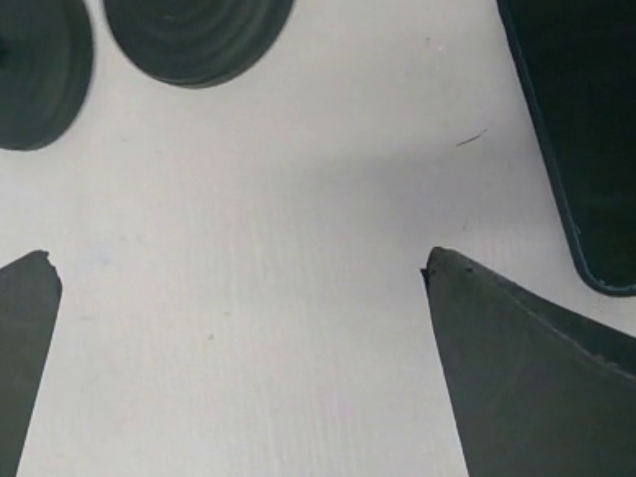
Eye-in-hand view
To set a cup down right next to the phone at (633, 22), which side of the image should it go on, left or right? Answer in JSON.
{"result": "right"}
Is a leftward sweep from the image centre the one that risks meeting the phone? Answer in JSON.
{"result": "no"}
